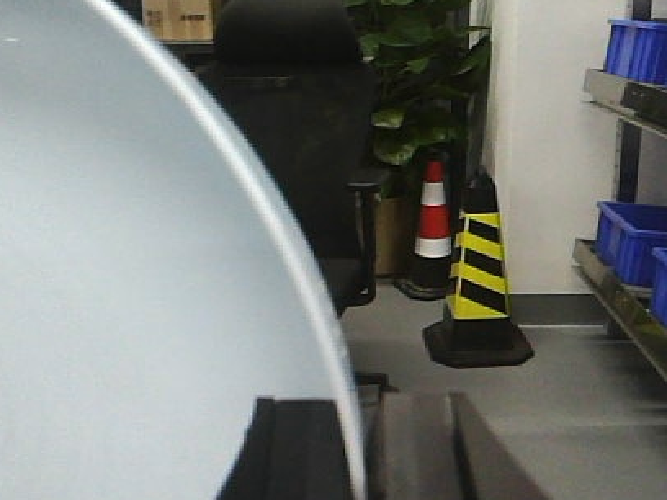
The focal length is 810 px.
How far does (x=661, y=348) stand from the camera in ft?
6.196

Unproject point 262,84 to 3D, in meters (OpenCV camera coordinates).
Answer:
(-0.188, -0.442, 2.139)

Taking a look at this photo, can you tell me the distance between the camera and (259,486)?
8.9cm

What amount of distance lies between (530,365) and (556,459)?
51.0cm

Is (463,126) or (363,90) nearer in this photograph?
(363,90)

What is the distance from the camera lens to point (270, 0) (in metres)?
2.067

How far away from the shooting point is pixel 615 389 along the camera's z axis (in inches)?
91.80

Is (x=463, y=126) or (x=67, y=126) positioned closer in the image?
(x=67, y=126)

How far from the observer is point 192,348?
5.37 inches

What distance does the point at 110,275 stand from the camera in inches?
5.49

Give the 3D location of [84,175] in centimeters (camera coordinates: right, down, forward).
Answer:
(-4.2, -1.3, 13.8)

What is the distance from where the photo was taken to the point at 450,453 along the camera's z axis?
95 millimetres

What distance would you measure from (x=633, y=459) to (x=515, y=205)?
0.946 metres

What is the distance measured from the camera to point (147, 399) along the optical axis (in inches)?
5.52

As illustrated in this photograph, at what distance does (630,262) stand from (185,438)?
219.9cm

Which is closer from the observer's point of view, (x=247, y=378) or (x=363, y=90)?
(x=247, y=378)

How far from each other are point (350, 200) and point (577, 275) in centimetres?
97.2

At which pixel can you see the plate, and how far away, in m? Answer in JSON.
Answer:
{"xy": [26, 357], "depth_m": 0.145}
